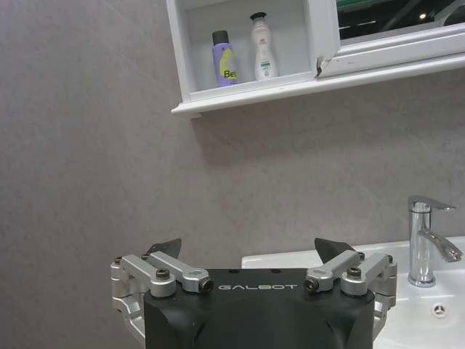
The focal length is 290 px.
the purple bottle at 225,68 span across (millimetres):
40
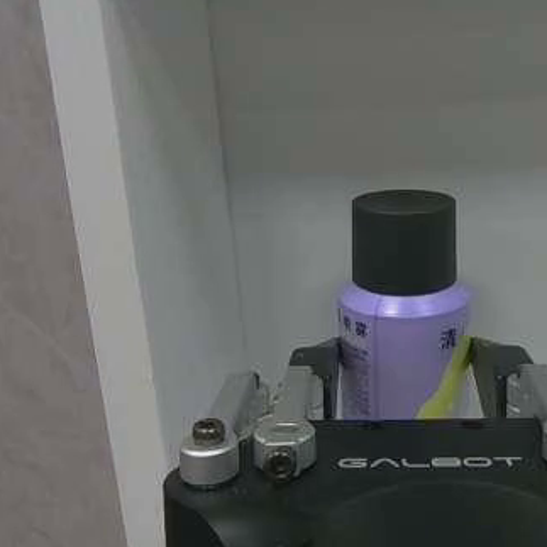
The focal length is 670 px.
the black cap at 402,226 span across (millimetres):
33
